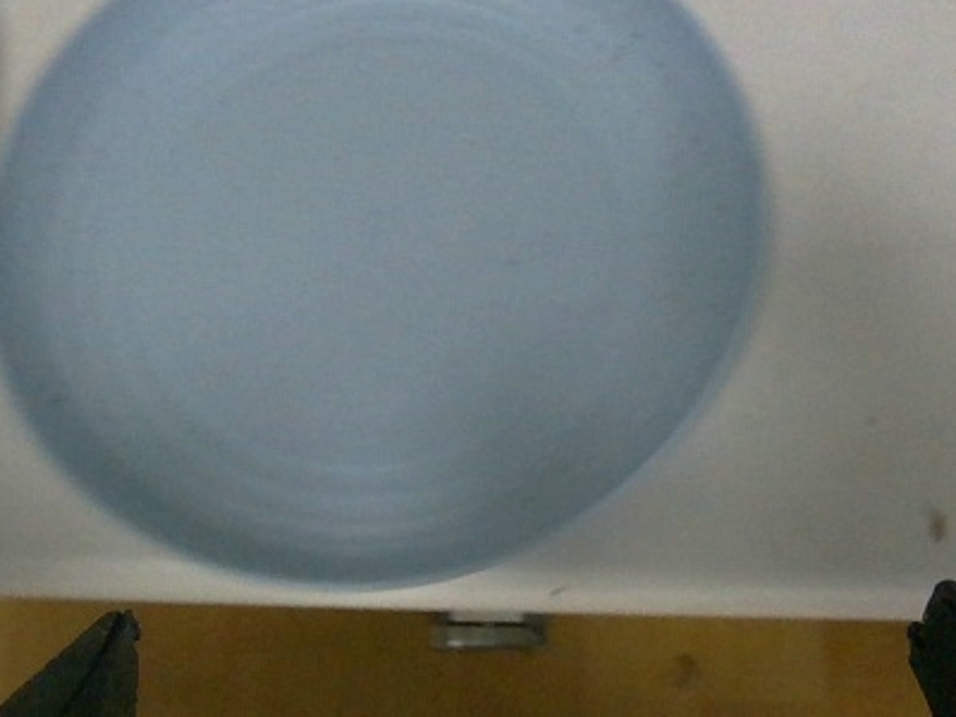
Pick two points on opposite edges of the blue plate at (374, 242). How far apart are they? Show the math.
Real span ≈ 21.9 cm
Opposite edges: (41, 435), (703, 38)
Span in the image = √((703 - 41)² + (435 - 38)²) = 772 px
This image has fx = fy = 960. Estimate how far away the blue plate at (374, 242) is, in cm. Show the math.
Distance from the camera = focal length · real span / span in the image = 960 · 21.9 / 772 = 27.2 cm
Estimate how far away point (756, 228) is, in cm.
25.4
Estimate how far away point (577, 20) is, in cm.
29.5
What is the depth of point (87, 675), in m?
0.089
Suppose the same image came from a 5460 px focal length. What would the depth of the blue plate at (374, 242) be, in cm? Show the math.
Distance from the camera = focal length · real span / span in the image = 5460 · 21.9 / 772 = 154.9 cm
